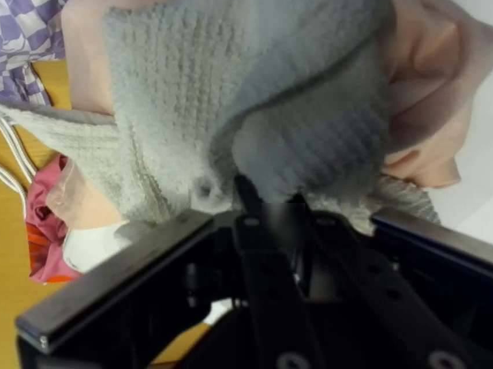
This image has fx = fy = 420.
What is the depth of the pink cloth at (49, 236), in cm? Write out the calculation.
True span ≈ 12.2 cm
Edges: (42, 168), (55, 281)
Span in the image = √((55 − 42)² + (281 − 168)²) = 114 px
Depth = focal length × true span ÷ span in the image = 420 × 12.2 ÷ 114 = 44.9 cm
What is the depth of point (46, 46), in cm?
28.3
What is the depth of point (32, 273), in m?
0.460
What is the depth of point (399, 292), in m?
0.088
